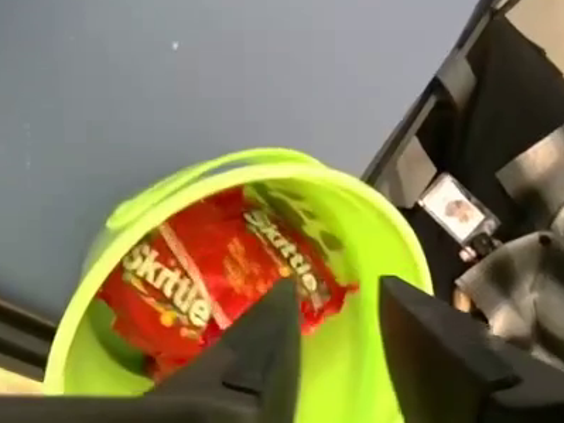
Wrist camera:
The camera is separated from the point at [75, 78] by 0.219 metres.
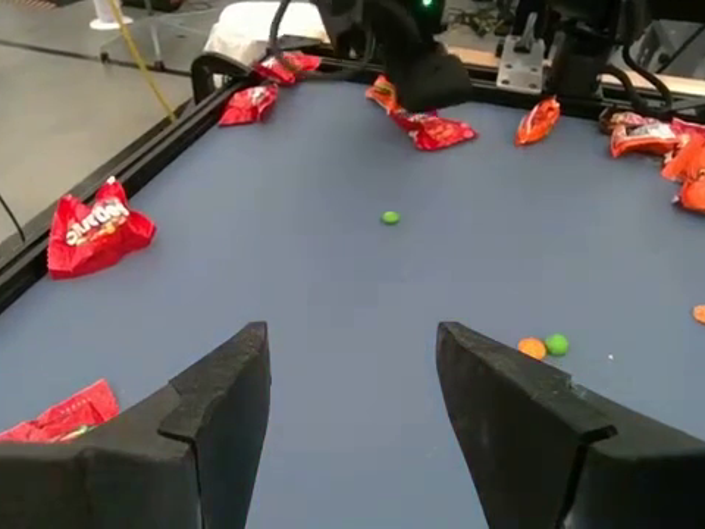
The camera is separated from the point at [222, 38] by 1.531 metres.
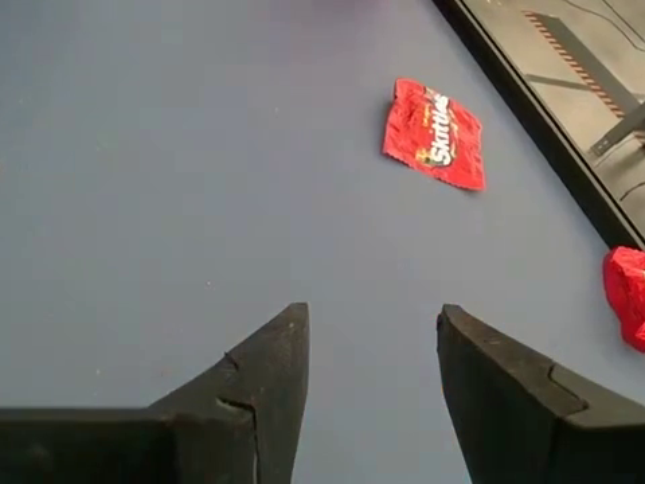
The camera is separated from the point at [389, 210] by 0.248 metres.
